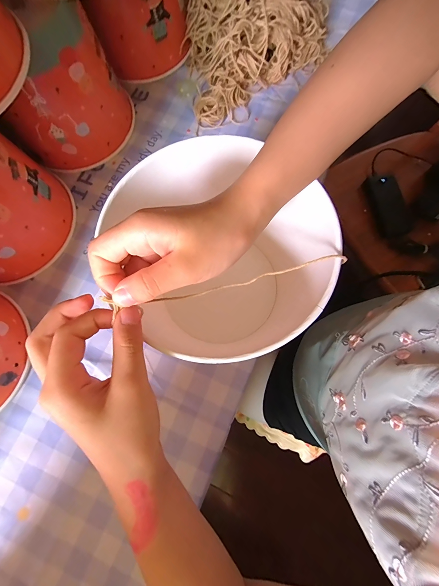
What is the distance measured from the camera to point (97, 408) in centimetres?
13.0

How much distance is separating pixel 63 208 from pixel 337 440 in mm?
378

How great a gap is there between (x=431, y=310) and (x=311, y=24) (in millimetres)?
398

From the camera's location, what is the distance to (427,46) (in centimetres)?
14.0

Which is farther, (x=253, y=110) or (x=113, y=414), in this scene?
(x=253, y=110)

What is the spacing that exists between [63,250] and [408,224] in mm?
739

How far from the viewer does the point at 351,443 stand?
20.8cm

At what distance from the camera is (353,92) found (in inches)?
5.65

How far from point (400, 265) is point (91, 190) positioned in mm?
647

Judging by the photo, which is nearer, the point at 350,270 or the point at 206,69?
the point at 206,69

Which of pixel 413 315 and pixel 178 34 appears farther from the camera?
pixel 178 34

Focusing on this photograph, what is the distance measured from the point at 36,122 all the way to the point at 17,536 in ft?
1.374

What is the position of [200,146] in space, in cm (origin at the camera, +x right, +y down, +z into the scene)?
(-1.5, -11.1, 19.5)

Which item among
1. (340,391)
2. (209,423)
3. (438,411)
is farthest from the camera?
(209,423)

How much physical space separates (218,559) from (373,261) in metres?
0.619

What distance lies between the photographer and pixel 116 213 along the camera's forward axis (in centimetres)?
18.7

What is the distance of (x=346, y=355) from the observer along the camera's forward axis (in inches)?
9.48

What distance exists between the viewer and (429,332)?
18.5 cm

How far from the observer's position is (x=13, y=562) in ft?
0.798

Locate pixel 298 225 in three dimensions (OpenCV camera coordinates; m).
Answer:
(0.067, -0.058, 0.222)

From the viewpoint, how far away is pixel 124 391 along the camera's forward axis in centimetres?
13.3

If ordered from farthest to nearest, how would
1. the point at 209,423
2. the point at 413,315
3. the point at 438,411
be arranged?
1. the point at 209,423
2. the point at 413,315
3. the point at 438,411

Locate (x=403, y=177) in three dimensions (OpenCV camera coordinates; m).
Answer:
(0.504, -0.316, 0.711)
